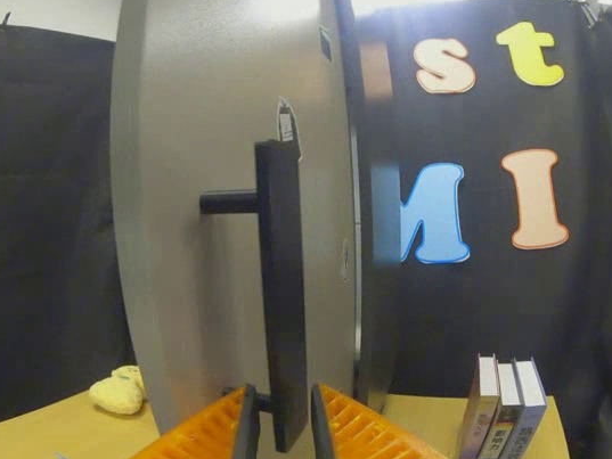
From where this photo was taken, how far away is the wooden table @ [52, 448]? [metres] 0.523 m
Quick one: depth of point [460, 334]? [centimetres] 92.8 cm
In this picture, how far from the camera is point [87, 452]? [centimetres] 53.7 cm
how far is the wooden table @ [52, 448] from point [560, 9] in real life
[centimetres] 201.2 cm
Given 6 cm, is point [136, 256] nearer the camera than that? no
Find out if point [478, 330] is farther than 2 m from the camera no
